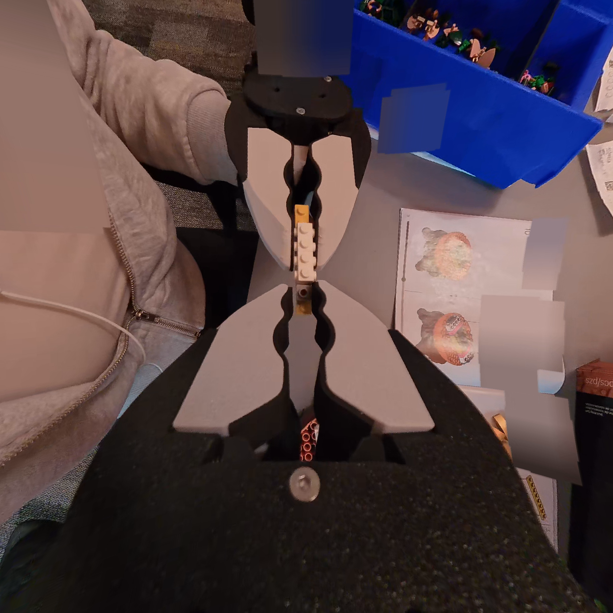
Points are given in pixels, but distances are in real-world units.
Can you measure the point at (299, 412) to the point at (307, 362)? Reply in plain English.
Looks like 5.4cm.
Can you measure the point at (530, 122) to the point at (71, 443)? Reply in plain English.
Looks like 46.6cm.
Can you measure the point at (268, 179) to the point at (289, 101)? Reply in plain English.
Looks like 6.3cm.
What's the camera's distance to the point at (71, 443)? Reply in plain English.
It's about 21.0cm away.
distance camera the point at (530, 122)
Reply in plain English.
Close to 21.7cm.
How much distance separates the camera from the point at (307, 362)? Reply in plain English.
28.2cm.
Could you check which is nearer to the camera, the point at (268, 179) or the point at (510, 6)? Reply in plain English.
The point at (268, 179) is nearer the lens.
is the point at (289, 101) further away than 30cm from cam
nope
